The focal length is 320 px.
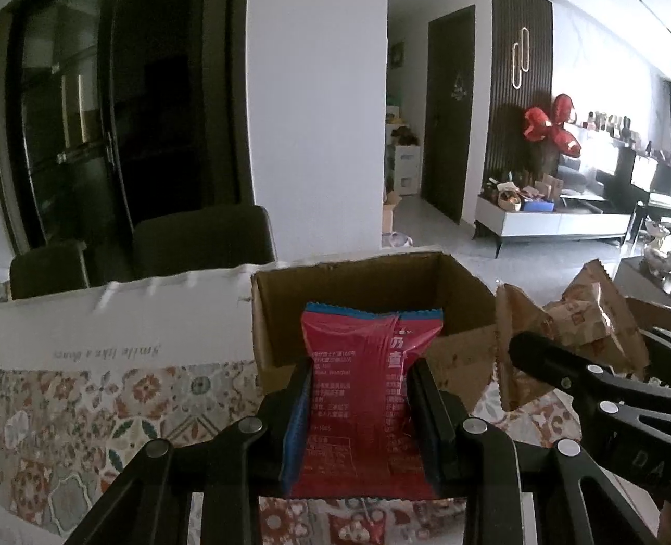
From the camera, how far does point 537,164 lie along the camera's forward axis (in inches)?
85.38

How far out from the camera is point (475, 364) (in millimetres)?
273

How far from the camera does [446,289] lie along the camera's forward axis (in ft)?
1.241

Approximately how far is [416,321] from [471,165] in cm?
273.1

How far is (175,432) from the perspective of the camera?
0.322 metres

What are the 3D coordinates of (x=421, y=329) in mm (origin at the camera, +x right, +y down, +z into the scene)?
(32, 21, 114)

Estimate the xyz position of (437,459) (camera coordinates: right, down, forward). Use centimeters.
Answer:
(2.4, 4.6, 6.6)

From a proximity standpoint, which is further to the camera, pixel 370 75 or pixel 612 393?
pixel 370 75

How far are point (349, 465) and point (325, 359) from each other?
0.041 metres

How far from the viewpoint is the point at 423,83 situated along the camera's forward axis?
118.28 inches

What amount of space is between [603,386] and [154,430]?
17.13 inches

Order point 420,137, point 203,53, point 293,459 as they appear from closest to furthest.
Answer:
point 293,459 < point 203,53 < point 420,137

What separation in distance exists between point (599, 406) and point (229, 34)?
4.927 feet

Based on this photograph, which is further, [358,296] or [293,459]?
[358,296]

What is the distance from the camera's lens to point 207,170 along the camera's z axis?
55.60 inches

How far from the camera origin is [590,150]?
2173mm

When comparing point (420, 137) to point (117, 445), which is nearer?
point (117, 445)

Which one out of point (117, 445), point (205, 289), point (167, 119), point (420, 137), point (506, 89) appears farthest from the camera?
point (420, 137)

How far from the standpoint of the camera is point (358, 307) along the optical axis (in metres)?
0.387

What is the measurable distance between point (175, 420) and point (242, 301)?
0.871 ft

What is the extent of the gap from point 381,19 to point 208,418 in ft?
4.866

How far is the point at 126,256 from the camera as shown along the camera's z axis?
1.459 metres

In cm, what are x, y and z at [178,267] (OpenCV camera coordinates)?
(-37.4, -1.5, 69.6)
